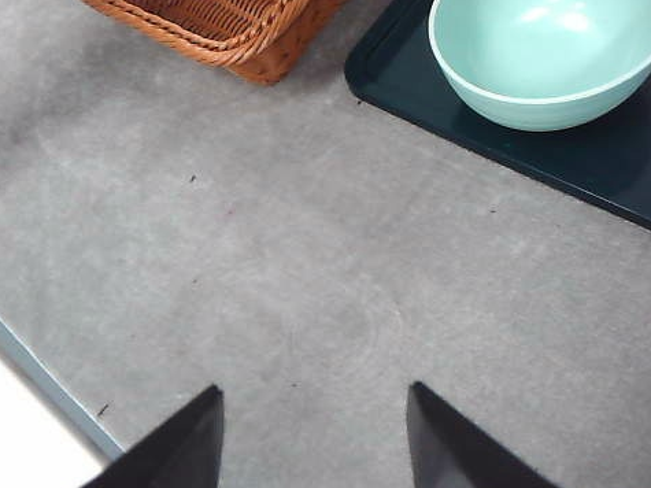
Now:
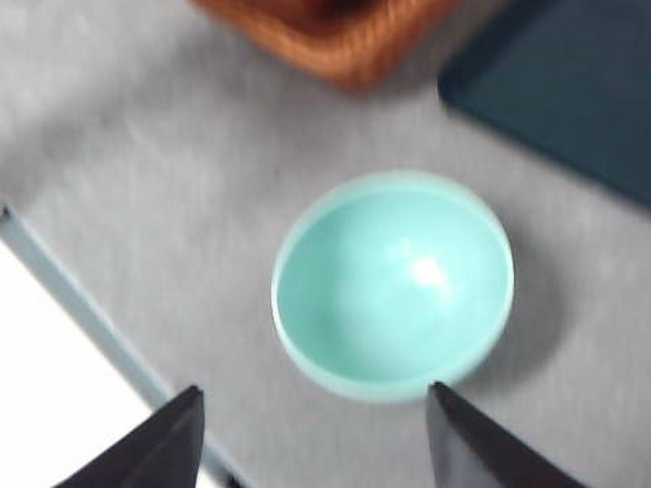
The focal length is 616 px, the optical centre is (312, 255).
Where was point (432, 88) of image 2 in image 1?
[339, 74]
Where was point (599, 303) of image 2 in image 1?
[513, 281]
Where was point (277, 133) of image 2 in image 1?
[190, 134]
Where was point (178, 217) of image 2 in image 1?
[95, 230]
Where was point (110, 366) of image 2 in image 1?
[35, 392]
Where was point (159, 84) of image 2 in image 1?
[68, 92]
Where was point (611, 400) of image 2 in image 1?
[530, 379]
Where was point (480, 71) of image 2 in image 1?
[387, 54]
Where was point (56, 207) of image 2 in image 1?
out of view
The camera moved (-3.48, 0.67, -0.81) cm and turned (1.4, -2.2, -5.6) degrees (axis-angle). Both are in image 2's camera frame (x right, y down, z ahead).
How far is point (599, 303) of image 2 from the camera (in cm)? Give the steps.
In image 1: (513, 281)
Lens distortion: small
With the camera's turn undone = (513, 281) rotated by (-1.4, 2.2, 5.6) degrees = (536, 317)
Disparity in x = 536 - 599 = -63 px
Pixels from centre = 536 - 312 = 224 px
Depth = (focal length * move right - pixels from centre * move ahead) / disparity = (616 * (-3.48) - 224 * (-0.81)) / (-63) = (-2143.68 - (-181.44)) / (-63) = -1962.24 / (-63) = 31.1 cm
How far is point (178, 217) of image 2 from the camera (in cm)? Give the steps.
In image 1: (95, 230)
Lens distortion: small
With the camera's turn undone = (95, 230) rotated by (-1.4, 2.2, 5.6) degrees = (124, 226)
Disparity in x = 124 - 178 = -54 px
Pixels from centre = 124 - 312 = -188 px
Depth = (focal length * move right - pixels from centre * move ahead) / disparity = (616 * (-3.48) - (-188) * (-0.81)) / (-54) = (-2143.68 - 152.28) / (-54) = -2295.96 / (-54) = 42.5 cm
